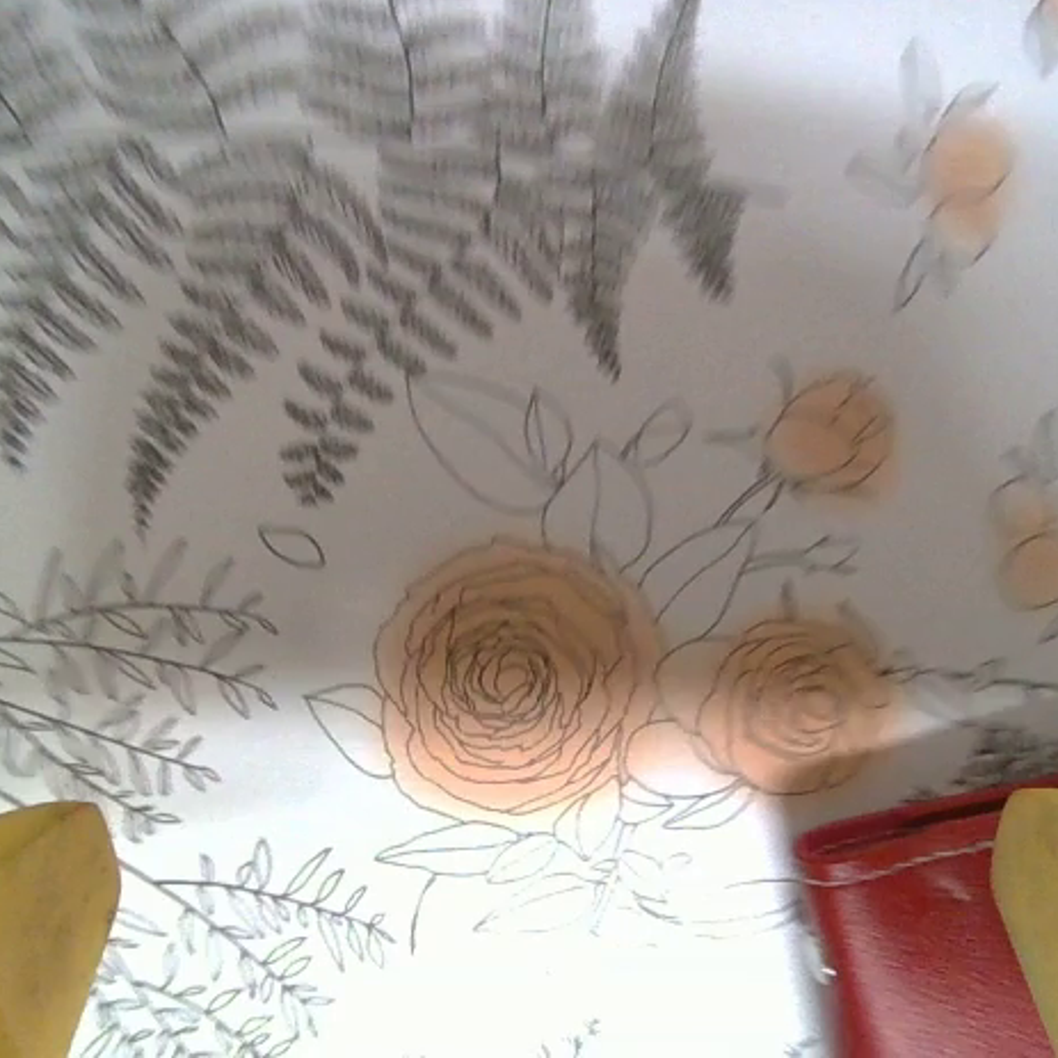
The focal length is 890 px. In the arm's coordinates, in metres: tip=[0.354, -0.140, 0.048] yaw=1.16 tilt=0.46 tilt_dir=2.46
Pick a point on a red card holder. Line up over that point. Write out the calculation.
Red card holder: pixel (926, 983)
Spot straight below the gripper: (520, 752)
Error right in the picture ≈ 0.054 m
Error up in the picture ≈ -0.032 m
Picture right, in the arm's axes = (cos(yaw), sin(yaw)) = (cos(1.16), sin(1.16)) = (0.399, 0.917)
Picture up, in the arm's axes = (-sin(yaw), cos(yaw)) = (-0.917, 0.399)
Move = error right · picture right + error up · picture up = 0.054 · (0.399, 0.917) + (-0.032) · (-0.917, 0.399) = (0.051, 0.037) m
Goal = tip + move = (0.354, -0.140) + (0.051, 0.037) = (0.405, -0.103) m
Distance to move = √(0.051² + 0.037²) = 0.063 m
Lined up before the move (within 0.02 m)? 0.063 ≥ 0.02, so no
